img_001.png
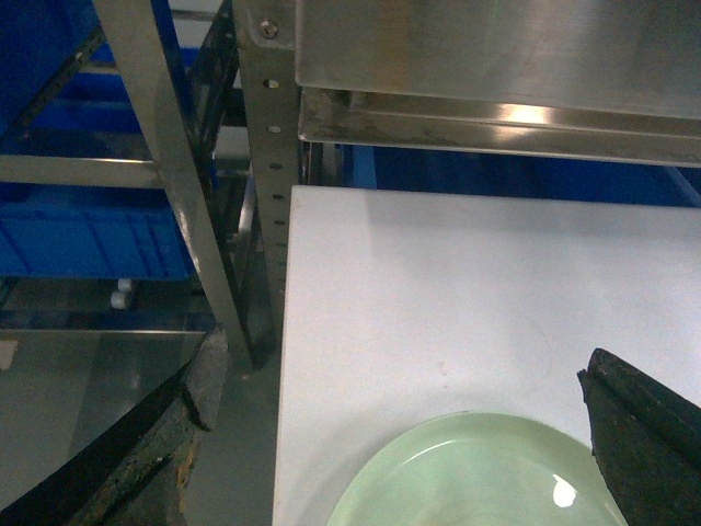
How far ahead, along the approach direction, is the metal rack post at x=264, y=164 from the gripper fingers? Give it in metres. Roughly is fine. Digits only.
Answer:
0.37
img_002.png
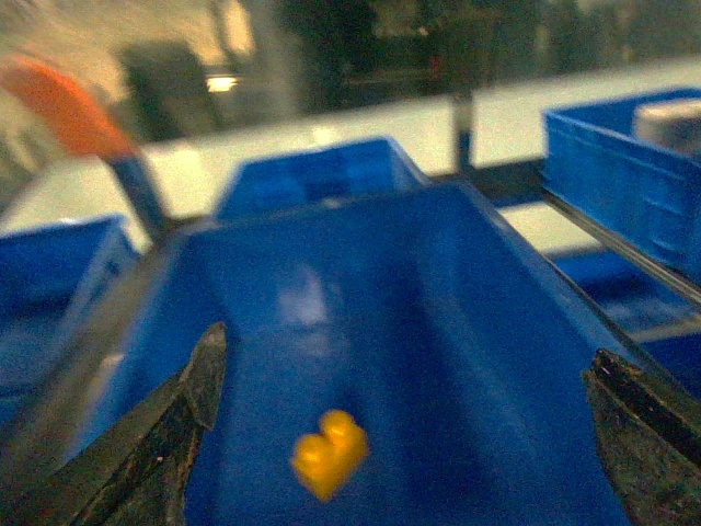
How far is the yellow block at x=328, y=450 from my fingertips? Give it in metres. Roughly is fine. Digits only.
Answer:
0.31
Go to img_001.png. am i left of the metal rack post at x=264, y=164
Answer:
no
